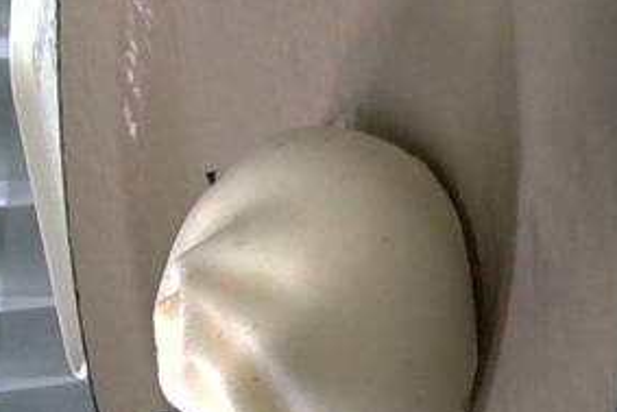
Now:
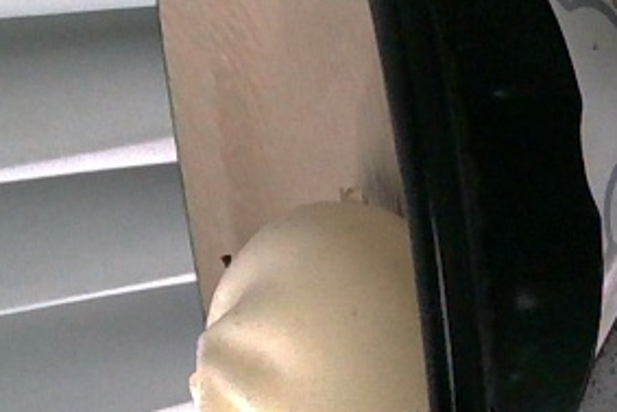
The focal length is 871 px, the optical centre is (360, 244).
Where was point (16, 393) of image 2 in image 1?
out of view
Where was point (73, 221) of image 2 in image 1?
out of view
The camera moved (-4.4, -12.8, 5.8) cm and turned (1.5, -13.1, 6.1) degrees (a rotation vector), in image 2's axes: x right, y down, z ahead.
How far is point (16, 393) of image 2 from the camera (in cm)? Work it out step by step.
Same point in image 1: out of view, so can't triangulate
Depth ≈ 67.8 cm
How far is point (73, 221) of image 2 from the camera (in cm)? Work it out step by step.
Same point in image 1: out of view, so can't triangulate
Depth ≈ 59.6 cm
